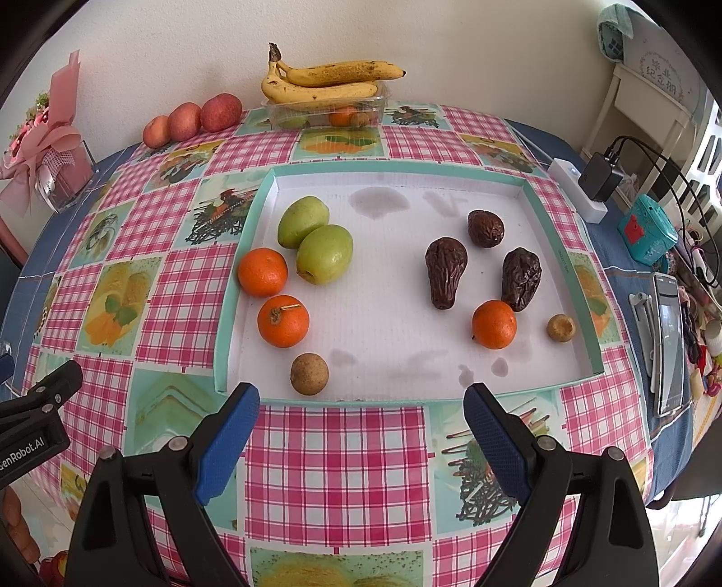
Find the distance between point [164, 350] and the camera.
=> 18.8 centimetres, roughly.
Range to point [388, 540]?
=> Depth: 12.8 centimetres.
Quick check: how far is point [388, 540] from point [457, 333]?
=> Around 15.5 centimetres, point to point.
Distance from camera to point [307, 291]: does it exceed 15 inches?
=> No.
